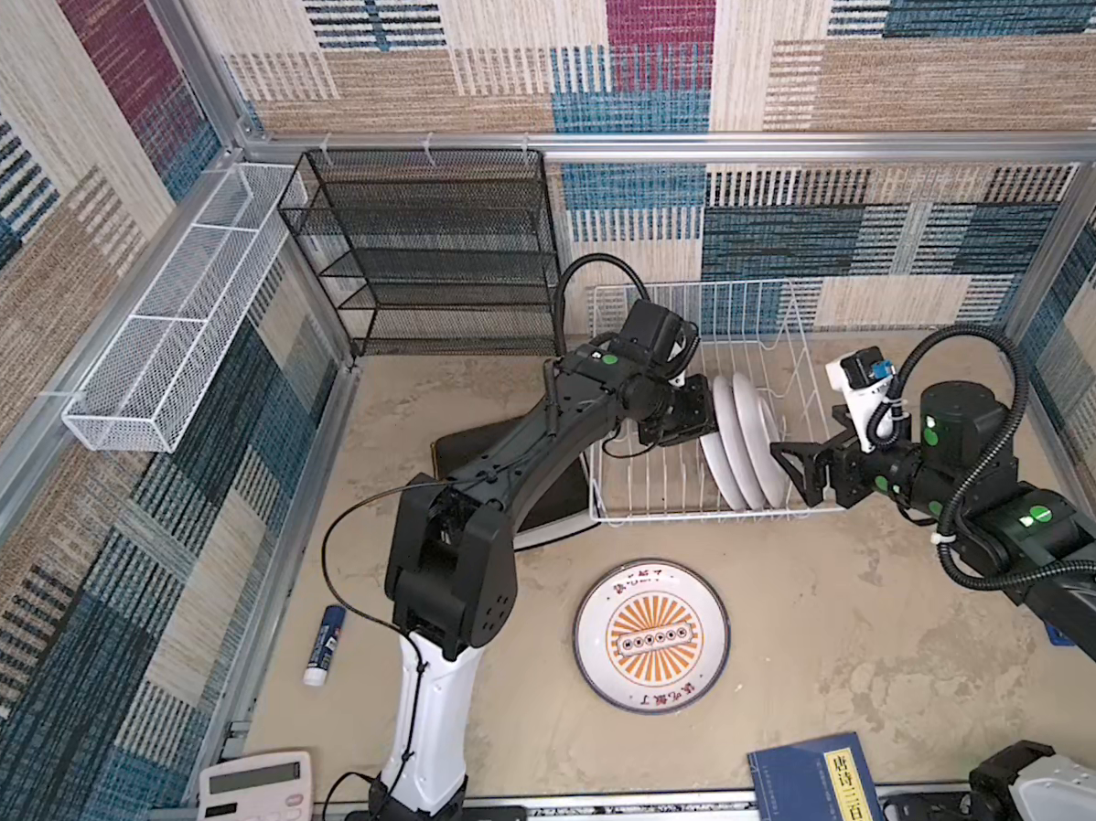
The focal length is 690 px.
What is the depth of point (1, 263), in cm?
60.9
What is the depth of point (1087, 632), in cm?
49.5
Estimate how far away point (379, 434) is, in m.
1.112
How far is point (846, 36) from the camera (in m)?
0.866
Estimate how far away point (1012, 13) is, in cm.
84.9
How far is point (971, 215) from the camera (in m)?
1.089
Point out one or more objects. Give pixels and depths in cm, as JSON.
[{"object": "black mesh shelf rack", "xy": [395, 239], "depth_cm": 109.7}]
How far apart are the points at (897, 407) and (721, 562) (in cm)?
40.8
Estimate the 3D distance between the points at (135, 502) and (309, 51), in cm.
57.5
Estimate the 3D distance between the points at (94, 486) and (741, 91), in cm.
87.8
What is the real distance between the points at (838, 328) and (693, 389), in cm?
54.0
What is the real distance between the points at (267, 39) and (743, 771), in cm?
104.6
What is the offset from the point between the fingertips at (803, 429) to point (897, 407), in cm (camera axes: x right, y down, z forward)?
6.0, -2.4, -12.1
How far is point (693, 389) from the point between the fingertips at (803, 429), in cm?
14.5
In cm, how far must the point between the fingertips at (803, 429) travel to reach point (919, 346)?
17.9
